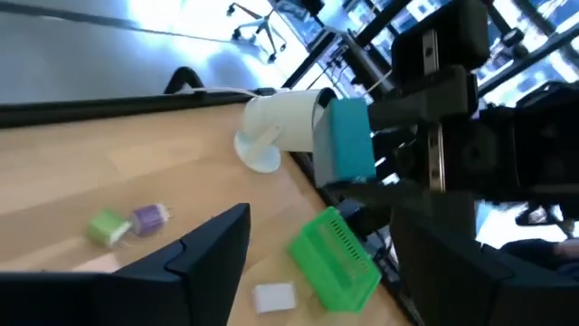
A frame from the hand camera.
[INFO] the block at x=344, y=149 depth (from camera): 0.121 m.
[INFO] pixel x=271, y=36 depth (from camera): 2.962 m.
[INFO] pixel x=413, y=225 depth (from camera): 0.087 m.
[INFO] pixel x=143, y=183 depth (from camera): 0.394 m.
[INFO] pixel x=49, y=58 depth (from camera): 1.363 m.
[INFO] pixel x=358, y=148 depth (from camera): 0.123 m.
